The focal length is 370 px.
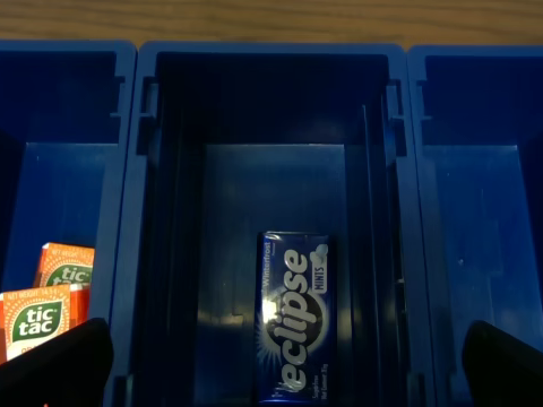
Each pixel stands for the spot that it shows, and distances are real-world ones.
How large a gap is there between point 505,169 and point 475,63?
0.091 metres

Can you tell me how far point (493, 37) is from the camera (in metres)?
0.233

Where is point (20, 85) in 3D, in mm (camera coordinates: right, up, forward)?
(-103, 49, 158)

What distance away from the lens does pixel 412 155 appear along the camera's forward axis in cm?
12.7

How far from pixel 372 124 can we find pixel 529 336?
140 millimetres

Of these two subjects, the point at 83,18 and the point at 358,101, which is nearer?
the point at 358,101

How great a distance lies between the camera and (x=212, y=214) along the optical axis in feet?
0.664

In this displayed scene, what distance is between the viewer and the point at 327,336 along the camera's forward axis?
0.540ft

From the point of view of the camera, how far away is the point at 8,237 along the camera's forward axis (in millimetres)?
196

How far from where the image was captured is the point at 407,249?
119 mm

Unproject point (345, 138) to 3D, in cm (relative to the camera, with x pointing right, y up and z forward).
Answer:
(4.1, 3.6, 20.2)

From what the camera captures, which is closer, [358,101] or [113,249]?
[113,249]

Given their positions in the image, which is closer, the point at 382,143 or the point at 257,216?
the point at 382,143

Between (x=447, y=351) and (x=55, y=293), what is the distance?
161 millimetres

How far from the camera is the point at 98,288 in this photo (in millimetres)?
117

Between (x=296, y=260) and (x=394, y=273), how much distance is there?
5.7 centimetres

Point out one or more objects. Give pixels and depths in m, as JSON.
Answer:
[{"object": "blue mint pack", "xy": [295, 317], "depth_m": 0.167}]

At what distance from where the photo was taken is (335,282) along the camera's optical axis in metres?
0.173
